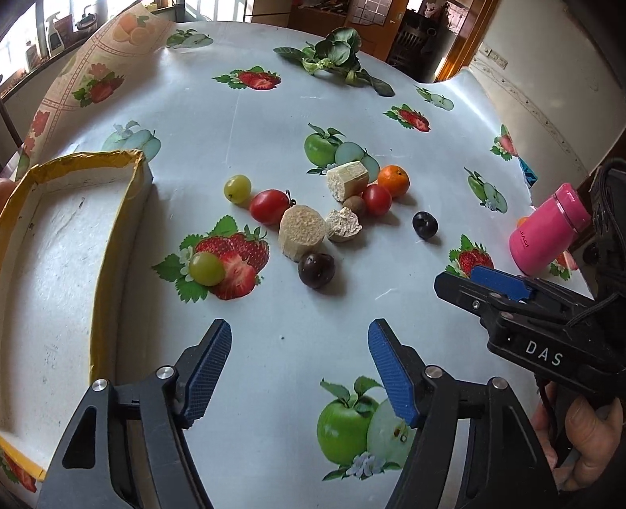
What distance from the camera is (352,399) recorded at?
5.85 inches

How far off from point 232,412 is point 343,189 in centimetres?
20.0

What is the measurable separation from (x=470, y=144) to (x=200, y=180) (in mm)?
459

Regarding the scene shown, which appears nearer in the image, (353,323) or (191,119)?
(353,323)

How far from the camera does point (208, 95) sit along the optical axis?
0.246 meters

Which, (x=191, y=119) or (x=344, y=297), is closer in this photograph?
(x=344, y=297)

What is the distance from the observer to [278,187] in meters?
0.229

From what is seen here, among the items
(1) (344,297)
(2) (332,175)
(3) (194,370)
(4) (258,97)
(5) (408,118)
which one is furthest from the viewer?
(5) (408,118)

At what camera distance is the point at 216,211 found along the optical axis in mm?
203

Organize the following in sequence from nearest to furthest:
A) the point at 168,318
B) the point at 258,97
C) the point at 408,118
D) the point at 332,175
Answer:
the point at 168,318
the point at 332,175
the point at 258,97
the point at 408,118

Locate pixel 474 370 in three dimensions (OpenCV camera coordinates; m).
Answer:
(0.150, 0.104, 0.171)

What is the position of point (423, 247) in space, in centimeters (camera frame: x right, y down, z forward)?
(11.2, -0.7, 23.1)

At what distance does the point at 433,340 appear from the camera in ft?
0.596

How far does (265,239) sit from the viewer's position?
0.202 metres

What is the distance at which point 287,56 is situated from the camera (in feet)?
1.030

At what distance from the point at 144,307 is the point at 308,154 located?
0.218 m

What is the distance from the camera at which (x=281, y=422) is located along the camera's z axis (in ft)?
0.437

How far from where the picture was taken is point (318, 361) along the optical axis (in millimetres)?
160

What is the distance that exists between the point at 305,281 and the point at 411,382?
4.58 inches

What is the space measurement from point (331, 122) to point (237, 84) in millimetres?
140

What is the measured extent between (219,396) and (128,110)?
352 mm

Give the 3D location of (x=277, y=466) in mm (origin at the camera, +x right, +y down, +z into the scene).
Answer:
(-21, 138, 115)

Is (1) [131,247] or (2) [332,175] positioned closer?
(1) [131,247]
